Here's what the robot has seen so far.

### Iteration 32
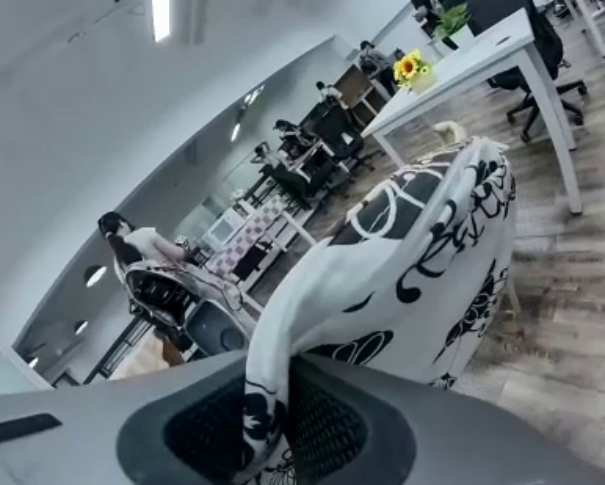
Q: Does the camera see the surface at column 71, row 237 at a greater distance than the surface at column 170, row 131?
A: no
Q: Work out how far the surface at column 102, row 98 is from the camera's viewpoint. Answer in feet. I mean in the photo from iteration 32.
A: 7.8 feet
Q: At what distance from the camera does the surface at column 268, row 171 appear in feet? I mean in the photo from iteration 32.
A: 11.4 feet

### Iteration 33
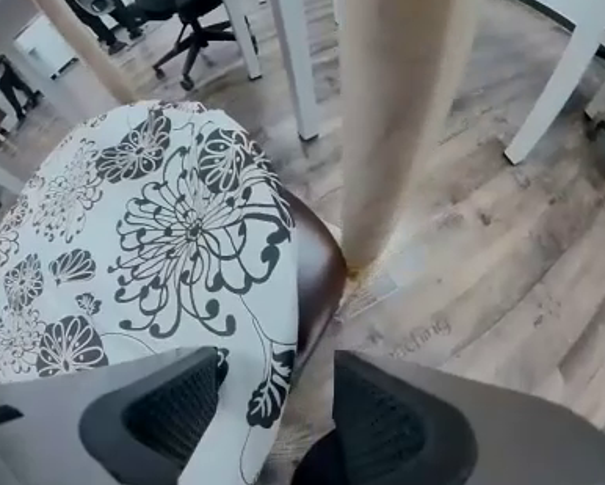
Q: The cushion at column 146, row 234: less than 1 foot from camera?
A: yes
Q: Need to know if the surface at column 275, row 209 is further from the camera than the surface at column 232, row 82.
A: no
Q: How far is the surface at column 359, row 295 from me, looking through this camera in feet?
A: 1.9 feet
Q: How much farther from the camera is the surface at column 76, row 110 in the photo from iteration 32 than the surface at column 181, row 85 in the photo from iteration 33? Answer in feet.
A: 3.9 feet
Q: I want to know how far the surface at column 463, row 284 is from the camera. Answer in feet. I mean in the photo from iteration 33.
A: 1.8 feet
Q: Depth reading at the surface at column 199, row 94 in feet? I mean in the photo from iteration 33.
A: 3.2 feet
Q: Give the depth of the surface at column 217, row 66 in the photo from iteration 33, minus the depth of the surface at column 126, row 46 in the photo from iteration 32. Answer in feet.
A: -3.6 feet
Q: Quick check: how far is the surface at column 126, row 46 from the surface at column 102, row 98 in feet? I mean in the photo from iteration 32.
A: 2.7 feet
